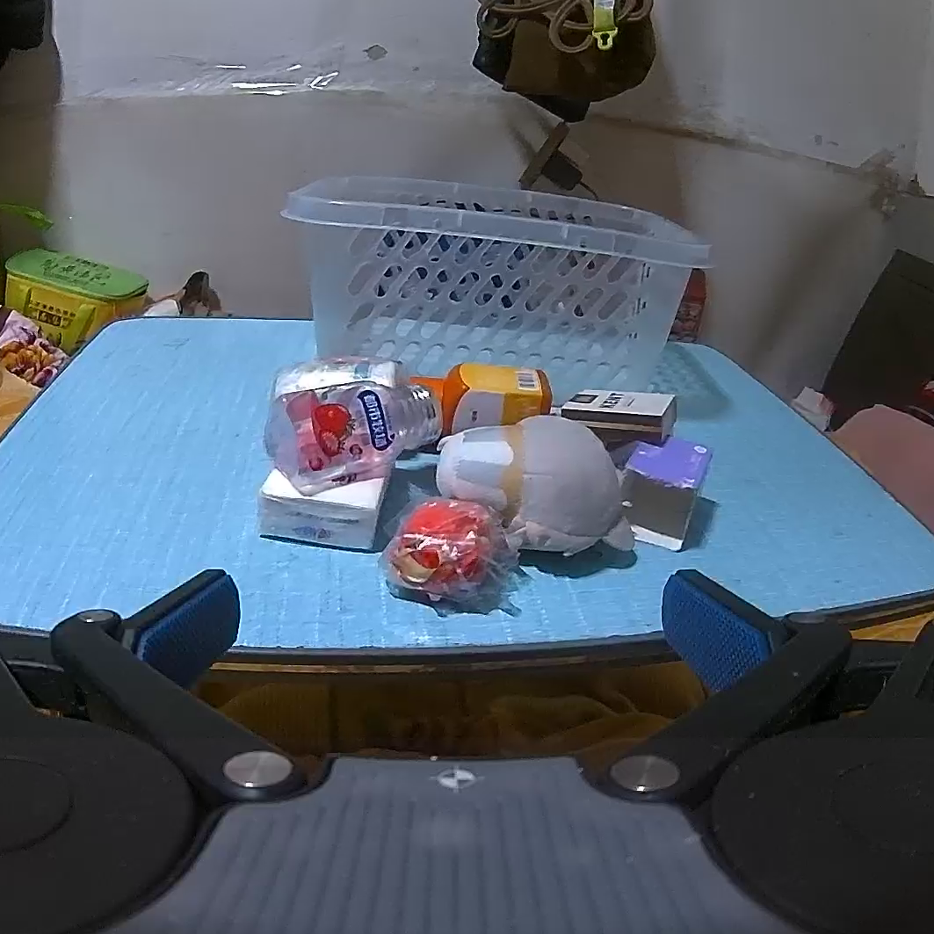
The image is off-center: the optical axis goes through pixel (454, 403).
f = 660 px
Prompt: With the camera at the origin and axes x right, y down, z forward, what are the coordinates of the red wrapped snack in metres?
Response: (-0.001, 0.048, 0.251)

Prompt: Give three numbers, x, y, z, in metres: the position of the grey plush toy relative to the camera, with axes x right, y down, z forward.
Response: (0.039, 0.025, 0.276)

